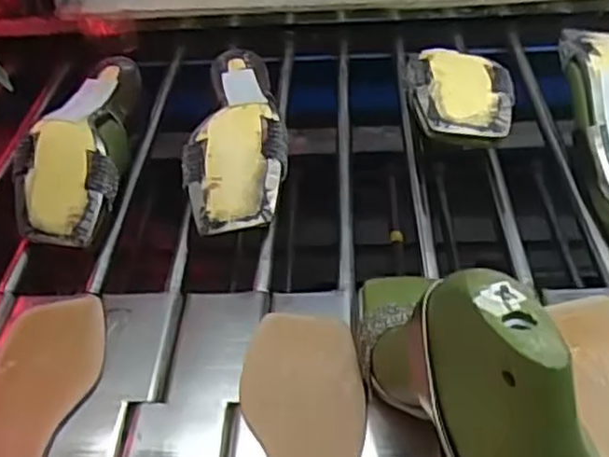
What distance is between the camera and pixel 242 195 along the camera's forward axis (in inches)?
22.14

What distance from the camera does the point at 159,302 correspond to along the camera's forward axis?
0.52 meters

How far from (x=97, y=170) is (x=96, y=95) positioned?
10.7 cm

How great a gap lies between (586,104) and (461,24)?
0.28m

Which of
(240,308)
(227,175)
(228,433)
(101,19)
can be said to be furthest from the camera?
(101,19)

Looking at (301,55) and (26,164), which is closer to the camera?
(26,164)

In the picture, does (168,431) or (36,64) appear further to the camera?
(36,64)

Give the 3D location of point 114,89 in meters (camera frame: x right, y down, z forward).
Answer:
(-0.177, -0.130, 0.660)

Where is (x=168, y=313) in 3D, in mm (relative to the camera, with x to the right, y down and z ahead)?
(-98, 61, 511)

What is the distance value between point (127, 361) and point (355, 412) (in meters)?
0.16

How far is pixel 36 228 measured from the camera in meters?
0.56

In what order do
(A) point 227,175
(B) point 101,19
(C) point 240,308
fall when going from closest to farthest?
1. (C) point 240,308
2. (A) point 227,175
3. (B) point 101,19

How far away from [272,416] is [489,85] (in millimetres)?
321

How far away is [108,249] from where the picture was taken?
0.57 metres

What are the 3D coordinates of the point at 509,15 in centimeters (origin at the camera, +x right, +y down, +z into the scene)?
(23.7, -24.6, 83.4)

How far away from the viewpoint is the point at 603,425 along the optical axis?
0.41 m

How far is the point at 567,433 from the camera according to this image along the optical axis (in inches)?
10.66

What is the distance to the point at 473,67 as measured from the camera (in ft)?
1.96

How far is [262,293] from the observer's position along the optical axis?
20.48 inches

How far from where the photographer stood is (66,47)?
85.7 centimetres

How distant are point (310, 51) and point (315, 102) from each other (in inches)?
7.30

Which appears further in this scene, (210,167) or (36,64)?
(36,64)

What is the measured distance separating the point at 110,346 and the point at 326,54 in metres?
0.45
